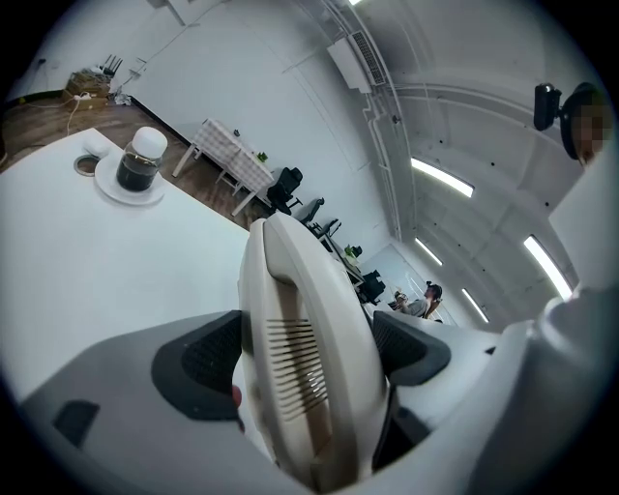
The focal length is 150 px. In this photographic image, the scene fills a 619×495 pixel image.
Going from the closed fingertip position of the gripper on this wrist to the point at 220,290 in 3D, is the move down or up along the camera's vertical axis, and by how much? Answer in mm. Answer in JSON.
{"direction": "down", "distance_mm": 32}

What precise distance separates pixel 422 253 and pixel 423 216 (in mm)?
1452

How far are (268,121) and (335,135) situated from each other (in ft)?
4.382

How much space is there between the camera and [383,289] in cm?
473.2

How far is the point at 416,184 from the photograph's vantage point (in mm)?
3522

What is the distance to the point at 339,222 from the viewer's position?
423.4 centimetres

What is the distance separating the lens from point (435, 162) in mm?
2326

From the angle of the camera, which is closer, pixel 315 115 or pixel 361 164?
pixel 315 115

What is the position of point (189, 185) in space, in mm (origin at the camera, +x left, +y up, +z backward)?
(1444, 705, -1391)

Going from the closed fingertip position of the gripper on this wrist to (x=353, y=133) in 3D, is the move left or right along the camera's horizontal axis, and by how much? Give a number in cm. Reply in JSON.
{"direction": "right", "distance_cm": 93.0}

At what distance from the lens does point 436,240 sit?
164.58 inches

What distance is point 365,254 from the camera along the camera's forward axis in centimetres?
590.6

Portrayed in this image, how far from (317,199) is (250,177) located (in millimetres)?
2117

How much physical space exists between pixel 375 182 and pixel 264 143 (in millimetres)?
3008

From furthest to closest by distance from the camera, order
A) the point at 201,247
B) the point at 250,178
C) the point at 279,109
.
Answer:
the point at 279,109 → the point at 250,178 → the point at 201,247

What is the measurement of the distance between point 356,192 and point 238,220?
3090 mm

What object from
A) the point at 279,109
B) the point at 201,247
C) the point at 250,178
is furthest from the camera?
the point at 279,109

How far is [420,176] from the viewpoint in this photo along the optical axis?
10.315 ft

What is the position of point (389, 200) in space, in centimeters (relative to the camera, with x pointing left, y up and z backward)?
(-233.0, 126.4, -387.5)

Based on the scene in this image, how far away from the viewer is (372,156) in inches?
122.89

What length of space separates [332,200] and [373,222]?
80.58 inches

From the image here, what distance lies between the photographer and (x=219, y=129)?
1103 millimetres

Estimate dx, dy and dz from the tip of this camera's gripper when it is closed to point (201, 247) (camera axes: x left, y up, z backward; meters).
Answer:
(0.226, 0.045, -0.146)

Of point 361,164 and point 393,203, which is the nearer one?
point 361,164

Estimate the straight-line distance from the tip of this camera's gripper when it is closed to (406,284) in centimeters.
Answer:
584.5

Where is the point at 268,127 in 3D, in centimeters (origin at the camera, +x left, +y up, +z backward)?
(71.1, 202.1, -208.4)

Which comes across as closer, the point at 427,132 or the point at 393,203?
the point at 427,132
